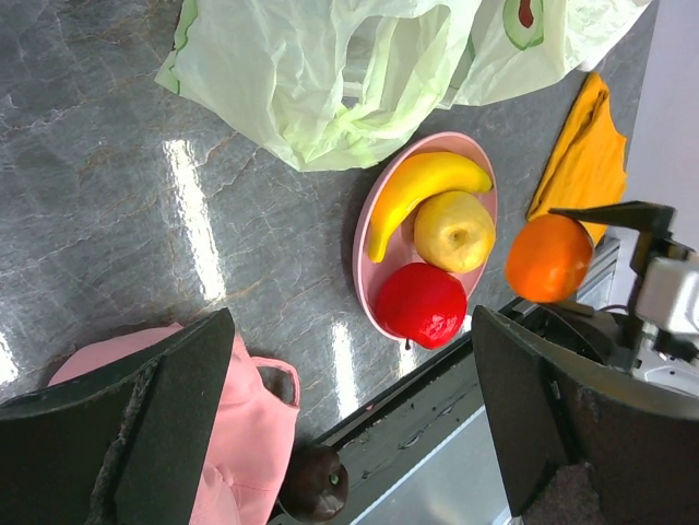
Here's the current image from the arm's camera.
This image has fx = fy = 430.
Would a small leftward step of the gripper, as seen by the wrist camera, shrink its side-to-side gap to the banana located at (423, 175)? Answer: no
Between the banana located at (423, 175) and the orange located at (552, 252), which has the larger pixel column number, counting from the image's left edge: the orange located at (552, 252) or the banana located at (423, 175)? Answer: the orange
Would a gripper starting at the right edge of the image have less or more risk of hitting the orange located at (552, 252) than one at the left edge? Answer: more
